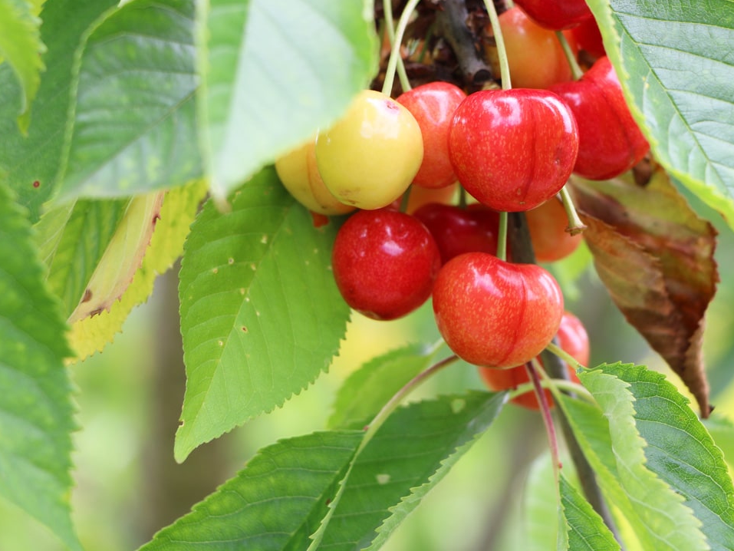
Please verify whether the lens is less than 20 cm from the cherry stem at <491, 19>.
no
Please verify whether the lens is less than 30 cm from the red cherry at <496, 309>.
yes
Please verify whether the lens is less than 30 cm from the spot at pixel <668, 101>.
yes
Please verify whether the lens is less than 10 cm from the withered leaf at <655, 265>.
no
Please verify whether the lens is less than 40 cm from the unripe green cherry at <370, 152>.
yes
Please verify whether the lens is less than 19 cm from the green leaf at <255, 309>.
no
